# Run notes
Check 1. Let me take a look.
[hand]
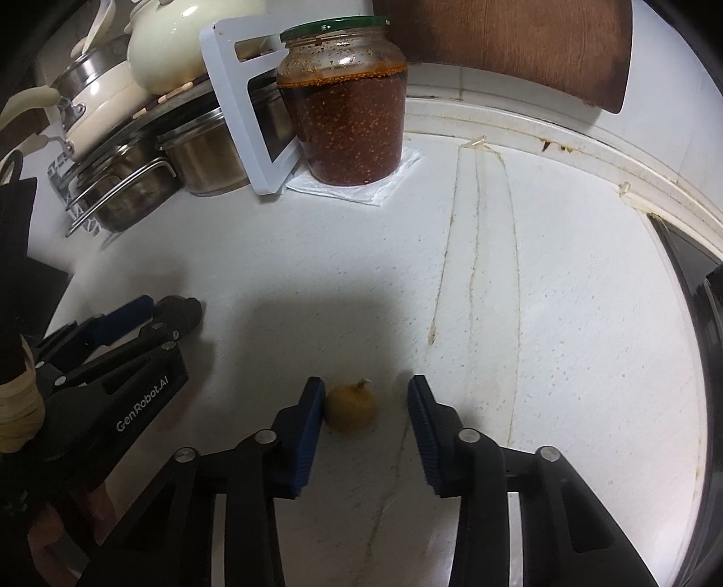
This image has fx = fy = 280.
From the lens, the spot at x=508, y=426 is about 112 millimetres away.
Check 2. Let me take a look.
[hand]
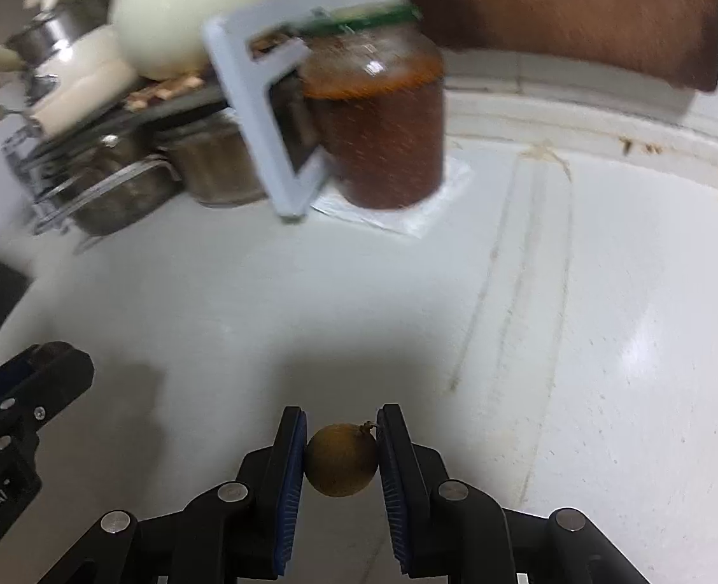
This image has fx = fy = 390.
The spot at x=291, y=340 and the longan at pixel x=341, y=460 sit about 127 millimetres from each other.
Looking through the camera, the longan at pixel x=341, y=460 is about 107 millimetres away.
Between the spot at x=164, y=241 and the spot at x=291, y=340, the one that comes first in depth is the spot at x=291, y=340.
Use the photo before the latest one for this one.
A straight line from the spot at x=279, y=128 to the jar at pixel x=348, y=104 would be 75 millimetres long.
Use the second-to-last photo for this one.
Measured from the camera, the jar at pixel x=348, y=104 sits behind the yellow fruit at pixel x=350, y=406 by 44 millimetres.
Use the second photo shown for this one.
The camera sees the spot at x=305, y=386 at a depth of 203 millimetres.
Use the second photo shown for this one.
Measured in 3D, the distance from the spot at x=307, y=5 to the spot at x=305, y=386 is 296 millimetres.
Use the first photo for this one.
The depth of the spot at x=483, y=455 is 66 millimetres.
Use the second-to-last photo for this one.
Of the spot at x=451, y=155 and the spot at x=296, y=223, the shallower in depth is the spot at x=296, y=223.
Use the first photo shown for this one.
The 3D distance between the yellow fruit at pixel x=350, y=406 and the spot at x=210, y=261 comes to 165 millimetres.
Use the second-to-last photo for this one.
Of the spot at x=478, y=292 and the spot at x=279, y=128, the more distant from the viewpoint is the spot at x=279, y=128.
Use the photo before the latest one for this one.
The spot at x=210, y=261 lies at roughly 196 millimetres from the camera.
